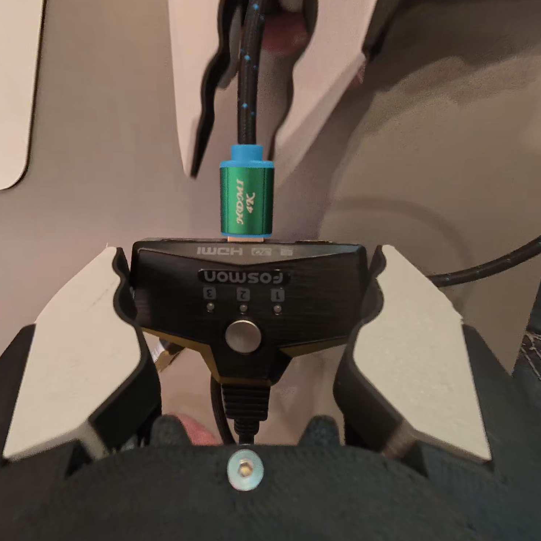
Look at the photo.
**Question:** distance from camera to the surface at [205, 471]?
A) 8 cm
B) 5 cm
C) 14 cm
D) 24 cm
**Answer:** B

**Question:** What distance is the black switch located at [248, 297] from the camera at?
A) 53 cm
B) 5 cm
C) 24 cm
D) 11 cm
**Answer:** D

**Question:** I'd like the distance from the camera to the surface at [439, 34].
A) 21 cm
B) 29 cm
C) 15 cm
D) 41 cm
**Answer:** A

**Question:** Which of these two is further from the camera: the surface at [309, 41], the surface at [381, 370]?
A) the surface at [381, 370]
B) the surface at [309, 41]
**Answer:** B

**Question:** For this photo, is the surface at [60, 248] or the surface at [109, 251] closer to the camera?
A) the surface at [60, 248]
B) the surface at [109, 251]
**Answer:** B

